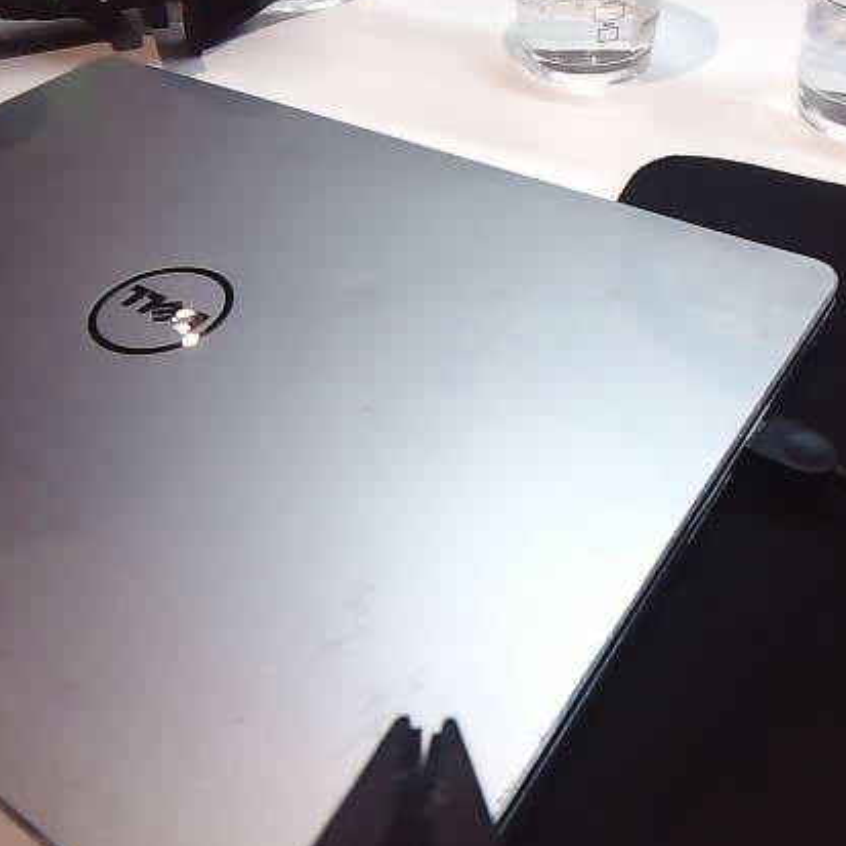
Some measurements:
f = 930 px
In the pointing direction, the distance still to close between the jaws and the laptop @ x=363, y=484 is 111 mm.
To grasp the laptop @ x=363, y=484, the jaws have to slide left.
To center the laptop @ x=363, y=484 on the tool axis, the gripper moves 29 mm to the left and 49 mm down.
